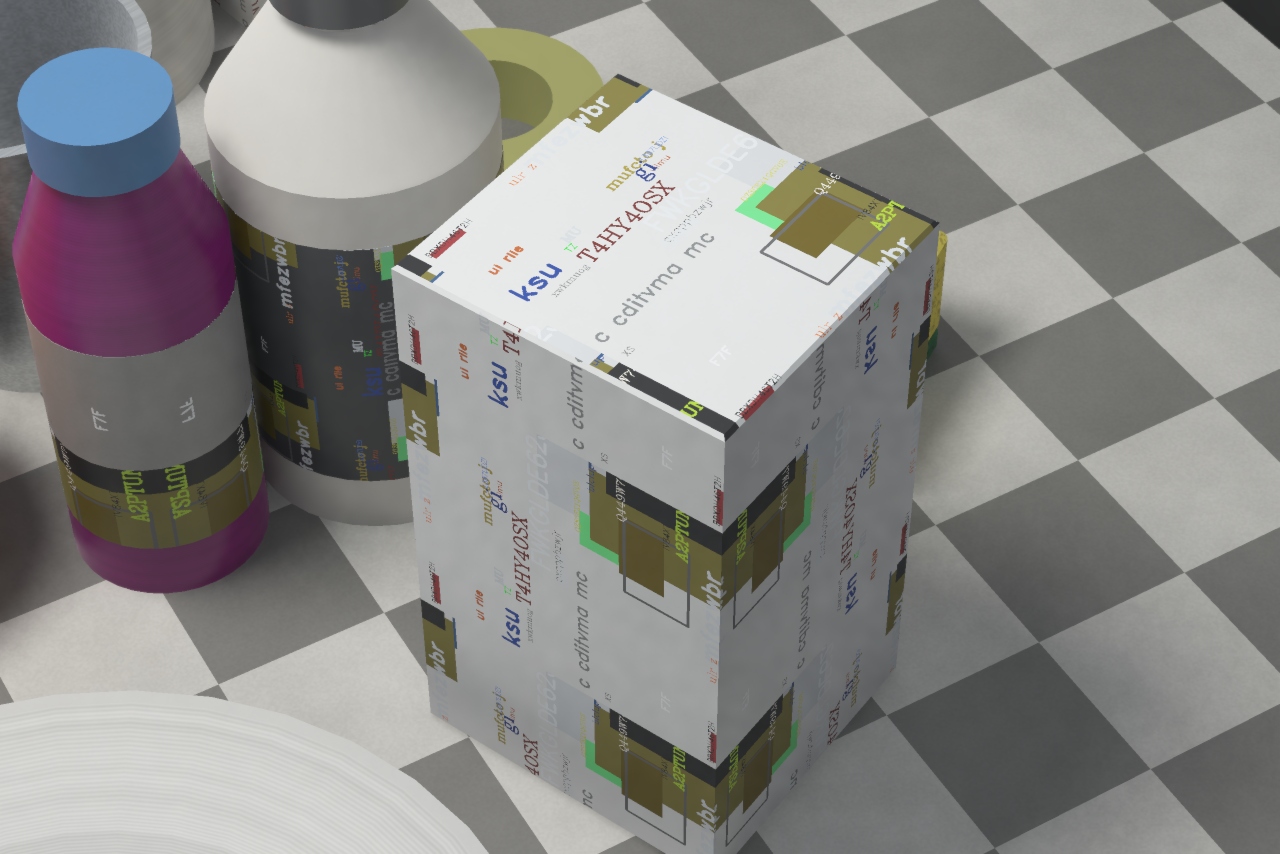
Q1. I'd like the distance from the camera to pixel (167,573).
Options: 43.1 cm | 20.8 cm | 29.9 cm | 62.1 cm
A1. 62.1 cm

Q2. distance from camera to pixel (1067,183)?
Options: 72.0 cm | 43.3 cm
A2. 72.0 cm

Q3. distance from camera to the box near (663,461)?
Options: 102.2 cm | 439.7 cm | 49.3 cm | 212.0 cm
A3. 49.3 cm

